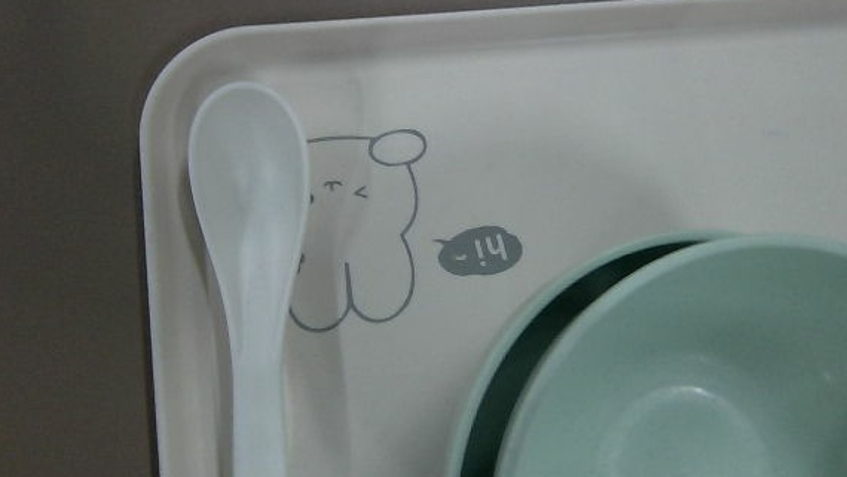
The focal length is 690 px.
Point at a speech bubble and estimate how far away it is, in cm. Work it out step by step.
Location: (482, 250)
Edge pixels: (438, 260), (520, 243)
Apparent span = √((520 − 438)² + (260 − 243)²) = 84 px
Real span ≈ 2.8 cm
Depth = focal length × real span ÷ apparent span = 690 × 2.8 ÷ 84 = 23.0 cm
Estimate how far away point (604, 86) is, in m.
0.25
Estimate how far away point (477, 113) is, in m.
0.24
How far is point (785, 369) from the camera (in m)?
0.20
